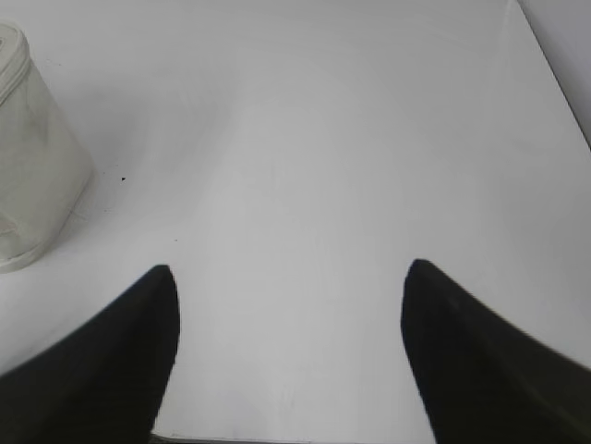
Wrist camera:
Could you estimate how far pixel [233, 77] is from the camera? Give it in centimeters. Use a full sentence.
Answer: Along the camera's viewing axis, pixel [233, 77] is 49.5 centimeters out.
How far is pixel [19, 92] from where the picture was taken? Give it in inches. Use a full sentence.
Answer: Measured from the camera, pixel [19, 92] is 11.7 inches away.
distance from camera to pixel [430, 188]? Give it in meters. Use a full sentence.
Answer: Measured from the camera, pixel [430, 188] is 0.410 meters away.
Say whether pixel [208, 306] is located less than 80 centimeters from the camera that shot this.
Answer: Yep
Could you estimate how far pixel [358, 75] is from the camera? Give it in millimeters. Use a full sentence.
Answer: The camera is separated from pixel [358, 75] by 499 millimeters.
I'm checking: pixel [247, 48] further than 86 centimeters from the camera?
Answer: Nope
